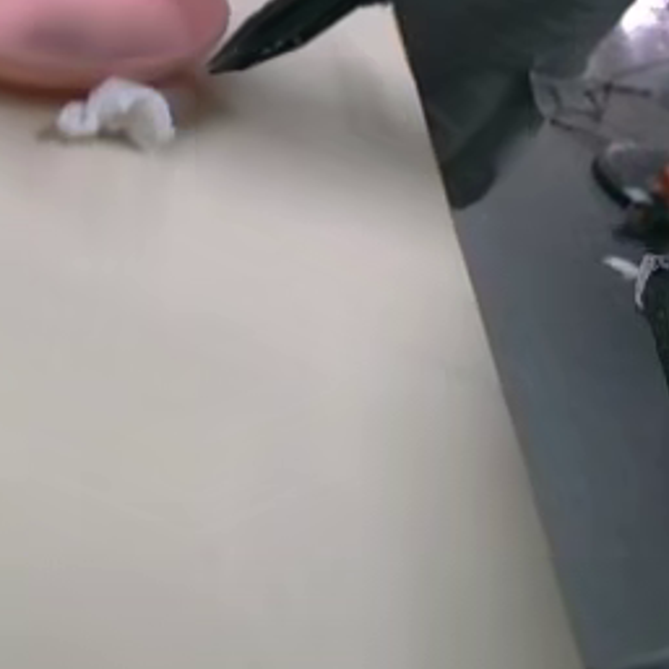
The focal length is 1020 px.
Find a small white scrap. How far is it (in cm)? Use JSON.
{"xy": [128, 110], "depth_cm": 43.1}
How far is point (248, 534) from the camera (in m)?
0.28
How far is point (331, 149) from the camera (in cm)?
46.9
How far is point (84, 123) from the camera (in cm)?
42.4
